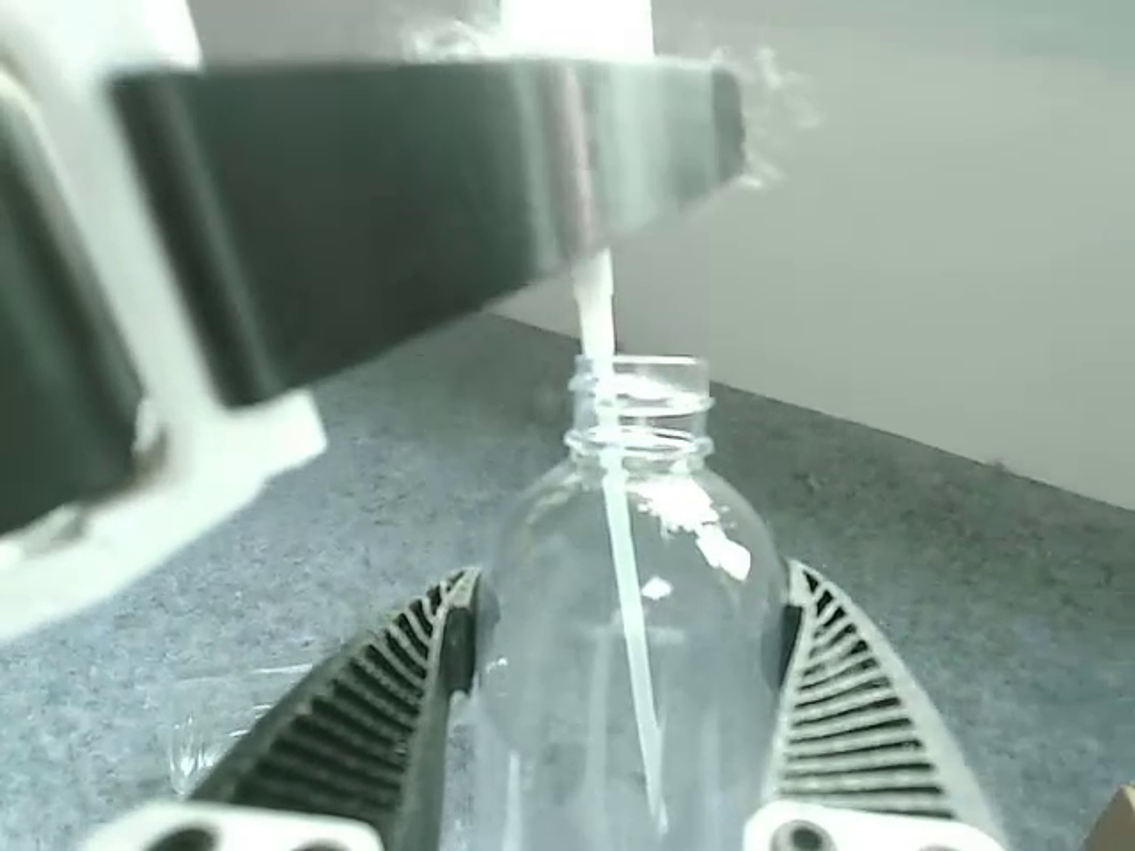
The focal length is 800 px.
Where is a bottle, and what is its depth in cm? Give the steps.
Location: (561, 766)
Opposite edges: (477, 602), (782, 607)
Size in the image = sqrt((782 - 477)**2 + (607 - 602)**2) = 305 px
Actual size ~ 4.3 cm
Depth = focal length * actual size / size in the image = 800 * 4.3 / 305 = 11.3 cm
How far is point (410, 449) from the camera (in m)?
0.447
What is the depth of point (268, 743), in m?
0.083
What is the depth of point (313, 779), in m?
0.081
